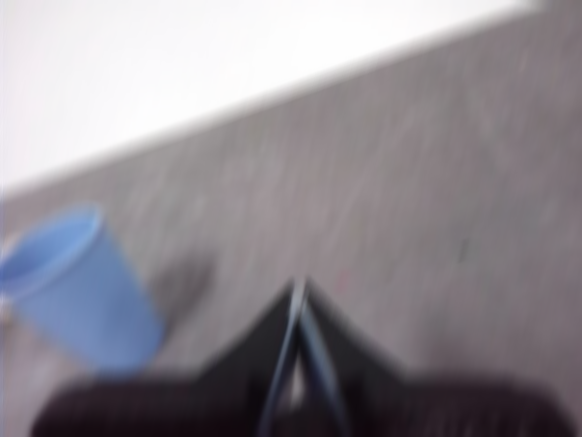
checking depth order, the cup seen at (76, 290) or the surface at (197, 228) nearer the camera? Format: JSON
{"result": "cup seen at (76, 290)"}
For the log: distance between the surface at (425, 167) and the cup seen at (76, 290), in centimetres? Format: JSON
{"result_cm": 29.9}
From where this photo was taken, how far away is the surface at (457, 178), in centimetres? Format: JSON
{"result_cm": 35.0}
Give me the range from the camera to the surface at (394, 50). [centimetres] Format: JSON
{"result_cm": 68.7}
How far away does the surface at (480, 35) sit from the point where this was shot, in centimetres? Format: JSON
{"result_cm": 61.4}
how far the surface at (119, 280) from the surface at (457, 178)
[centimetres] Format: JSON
{"result_cm": 27.8}
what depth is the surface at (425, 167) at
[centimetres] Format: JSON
{"result_cm": 38.2}
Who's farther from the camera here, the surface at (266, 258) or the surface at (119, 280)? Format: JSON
{"result": "surface at (266, 258)"}
